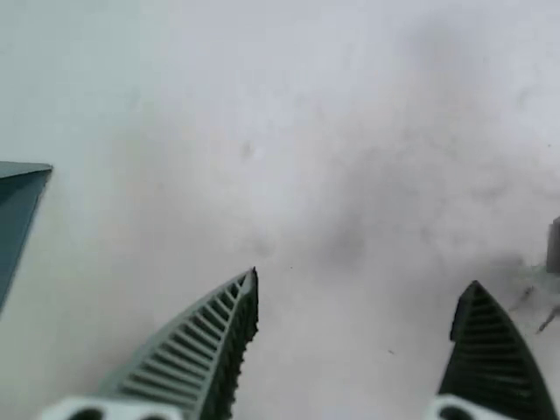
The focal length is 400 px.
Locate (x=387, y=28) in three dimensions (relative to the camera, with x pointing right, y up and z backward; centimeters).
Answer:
(5.6, 8.6, -19.4)

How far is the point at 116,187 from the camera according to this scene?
0.606ft

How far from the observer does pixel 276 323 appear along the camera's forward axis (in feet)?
0.526

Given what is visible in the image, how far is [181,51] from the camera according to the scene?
20.2 cm

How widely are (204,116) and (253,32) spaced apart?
0.168 ft

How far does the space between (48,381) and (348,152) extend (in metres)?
0.159

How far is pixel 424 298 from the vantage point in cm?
15.8

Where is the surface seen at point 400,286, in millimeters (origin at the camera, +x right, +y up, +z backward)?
(52, -33, -160)

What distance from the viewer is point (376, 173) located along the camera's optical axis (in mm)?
174

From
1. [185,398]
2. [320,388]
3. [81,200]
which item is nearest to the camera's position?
[185,398]

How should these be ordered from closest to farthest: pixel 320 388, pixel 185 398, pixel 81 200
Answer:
pixel 185 398 < pixel 320 388 < pixel 81 200

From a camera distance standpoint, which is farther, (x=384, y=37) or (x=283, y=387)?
(x=384, y=37)

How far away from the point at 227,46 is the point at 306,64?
0.041 m

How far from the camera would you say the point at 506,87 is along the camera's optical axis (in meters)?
0.179

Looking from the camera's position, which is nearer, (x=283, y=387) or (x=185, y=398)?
(x=185, y=398)

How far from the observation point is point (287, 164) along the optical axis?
180 millimetres

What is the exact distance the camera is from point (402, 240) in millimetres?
165

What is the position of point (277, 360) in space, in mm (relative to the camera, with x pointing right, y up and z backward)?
(3, -61, -156)

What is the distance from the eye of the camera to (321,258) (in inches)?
6.54

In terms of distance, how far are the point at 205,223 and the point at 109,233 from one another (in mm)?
43

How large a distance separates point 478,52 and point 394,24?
4.1cm

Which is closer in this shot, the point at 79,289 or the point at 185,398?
the point at 185,398

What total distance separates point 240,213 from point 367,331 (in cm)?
7.1
